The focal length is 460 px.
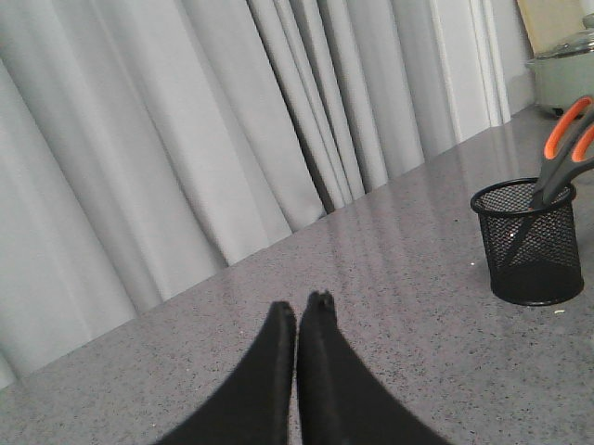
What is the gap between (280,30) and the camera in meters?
0.78

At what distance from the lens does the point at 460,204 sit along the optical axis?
0.71 meters

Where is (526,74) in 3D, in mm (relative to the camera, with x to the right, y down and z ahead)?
(573, -324, 1156)

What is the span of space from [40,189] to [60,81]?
0.472ft

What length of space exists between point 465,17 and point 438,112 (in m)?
0.22

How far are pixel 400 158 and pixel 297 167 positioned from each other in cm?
27.8

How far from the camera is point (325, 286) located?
1.905ft

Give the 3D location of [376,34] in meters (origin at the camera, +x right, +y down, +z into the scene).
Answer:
(0.157, -0.337, 0.915)

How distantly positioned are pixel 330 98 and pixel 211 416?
2.750 ft

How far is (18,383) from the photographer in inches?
22.35

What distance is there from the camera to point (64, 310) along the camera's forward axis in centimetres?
60.1

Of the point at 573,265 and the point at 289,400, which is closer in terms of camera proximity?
the point at 289,400

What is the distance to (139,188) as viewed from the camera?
2.081 ft

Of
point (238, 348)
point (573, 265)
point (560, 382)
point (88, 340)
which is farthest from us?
point (88, 340)

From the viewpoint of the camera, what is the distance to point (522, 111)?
117.8 cm

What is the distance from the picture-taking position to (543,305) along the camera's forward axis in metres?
0.42

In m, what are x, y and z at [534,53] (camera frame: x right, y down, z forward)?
(0.568, -0.363, 1.110)

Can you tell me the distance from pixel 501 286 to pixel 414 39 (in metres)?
0.69

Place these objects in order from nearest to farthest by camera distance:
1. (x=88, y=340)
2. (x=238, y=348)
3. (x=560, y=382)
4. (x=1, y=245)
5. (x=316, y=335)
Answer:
(x=316, y=335) → (x=560, y=382) → (x=238, y=348) → (x=1, y=245) → (x=88, y=340)

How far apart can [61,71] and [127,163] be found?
137 mm

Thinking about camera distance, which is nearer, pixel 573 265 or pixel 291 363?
pixel 291 363

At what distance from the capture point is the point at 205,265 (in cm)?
71.6

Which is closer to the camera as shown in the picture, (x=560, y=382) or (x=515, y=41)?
(x=560, y=382)
